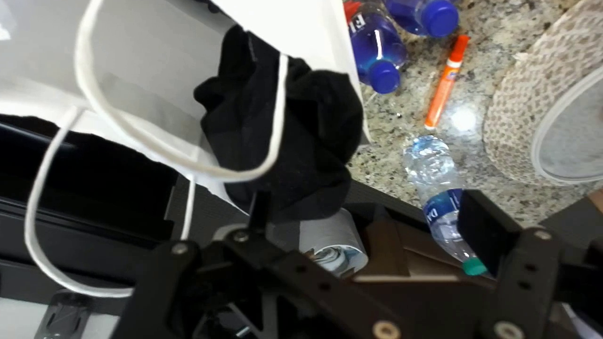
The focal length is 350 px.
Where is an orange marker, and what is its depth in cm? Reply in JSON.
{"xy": [455, 59], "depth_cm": 40.4}
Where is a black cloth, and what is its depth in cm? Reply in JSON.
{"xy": [306, 180], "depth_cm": 19.1}
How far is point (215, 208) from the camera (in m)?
2.095
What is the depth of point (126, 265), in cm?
111.1
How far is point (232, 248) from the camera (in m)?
0.109
